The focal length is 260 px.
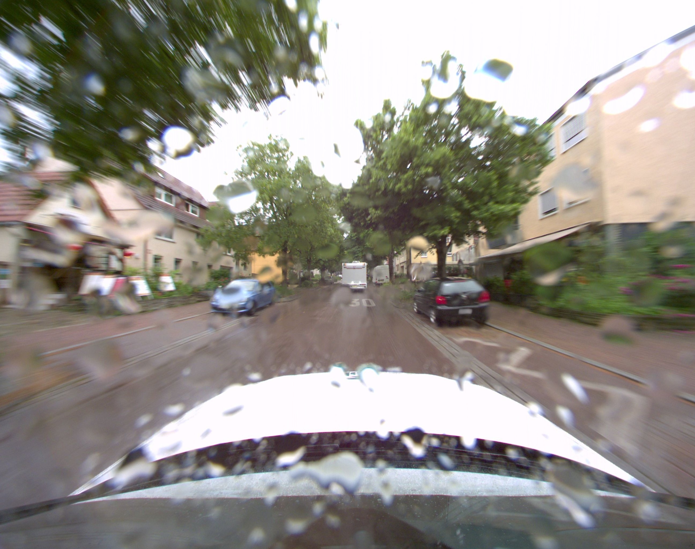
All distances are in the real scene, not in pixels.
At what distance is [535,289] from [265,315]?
10.4m

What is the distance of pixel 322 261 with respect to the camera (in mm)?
39152

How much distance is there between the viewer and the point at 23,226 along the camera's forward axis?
991cm

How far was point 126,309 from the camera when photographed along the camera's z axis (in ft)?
32.3

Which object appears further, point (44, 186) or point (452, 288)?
point (452, 288)

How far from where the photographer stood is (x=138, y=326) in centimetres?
788

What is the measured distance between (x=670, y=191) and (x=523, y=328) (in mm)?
10416

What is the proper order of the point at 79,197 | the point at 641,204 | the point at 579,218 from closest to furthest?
1. the point at 79,197
2. the point at 641,204
3. the point at 579,218

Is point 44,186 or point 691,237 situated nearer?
point 44,186

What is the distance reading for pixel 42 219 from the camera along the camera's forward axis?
10481mm

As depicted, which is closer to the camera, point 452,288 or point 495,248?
point 452,288

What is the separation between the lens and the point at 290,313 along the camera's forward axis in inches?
420

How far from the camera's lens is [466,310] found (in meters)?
7.35

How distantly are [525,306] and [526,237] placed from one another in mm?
7767

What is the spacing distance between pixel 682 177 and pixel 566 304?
28.4 feet

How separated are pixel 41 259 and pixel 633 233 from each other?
77.9 feet

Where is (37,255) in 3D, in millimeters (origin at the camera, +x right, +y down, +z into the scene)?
(-12500, -690, 10328)

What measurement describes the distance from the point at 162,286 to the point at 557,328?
15.2m

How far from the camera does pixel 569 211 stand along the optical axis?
41.4ft

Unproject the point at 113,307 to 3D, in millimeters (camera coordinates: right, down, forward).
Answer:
(-8926, 1294, 9735)

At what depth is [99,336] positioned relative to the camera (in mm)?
6619

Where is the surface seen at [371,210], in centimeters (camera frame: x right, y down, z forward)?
(73, -236, 1000)

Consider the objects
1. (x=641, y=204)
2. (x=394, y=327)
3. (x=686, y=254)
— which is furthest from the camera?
(x=641, y=204)
